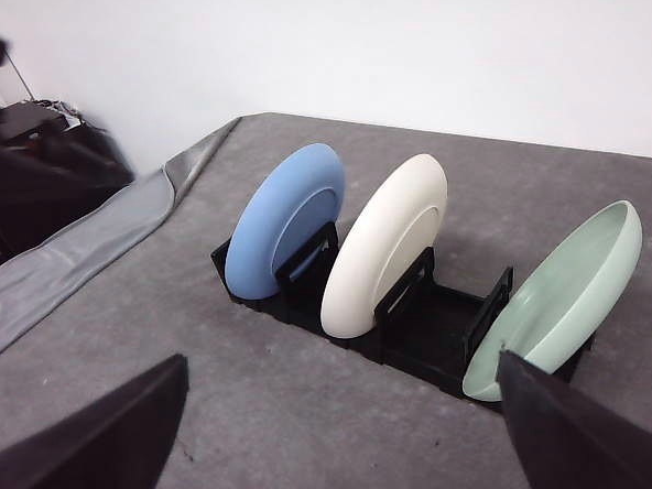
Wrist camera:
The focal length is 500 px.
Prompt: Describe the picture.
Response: A blue, a cream and a pale green plate stand in a black rack on a grey surface, with dark gripper fingers in the foreground.

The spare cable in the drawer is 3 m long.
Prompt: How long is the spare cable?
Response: 3 m

Prompt: Give me the direct distance from the surface at (67, 74) to the surface at (178, 10). Measure in cm. A rough figure will do. Digits only.
Response: 73

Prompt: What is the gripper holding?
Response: Nothing

Prompt: Can you measure the grey cloth at (80, 261) to the white plate at (388, 245), in cm? A rough figure will do. Digits only.
Response: 58

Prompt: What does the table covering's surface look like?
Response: Mottled dark grey

